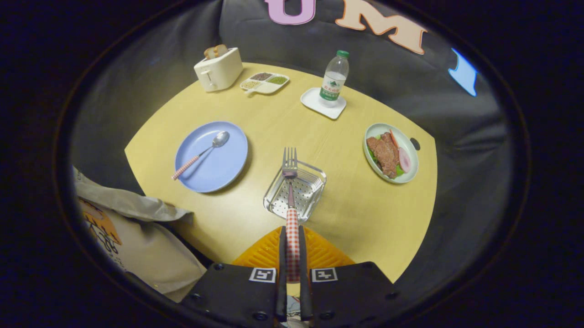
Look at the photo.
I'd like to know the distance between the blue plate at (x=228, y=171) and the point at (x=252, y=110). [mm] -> 228 mm.
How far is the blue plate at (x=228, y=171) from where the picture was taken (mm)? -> 328 mm.
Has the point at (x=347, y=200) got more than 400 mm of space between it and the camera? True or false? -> False.
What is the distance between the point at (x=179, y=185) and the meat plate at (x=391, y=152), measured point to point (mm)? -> 577 mm.
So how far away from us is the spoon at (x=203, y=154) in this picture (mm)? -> 343 mm.
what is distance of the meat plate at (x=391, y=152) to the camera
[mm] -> 336 mm.
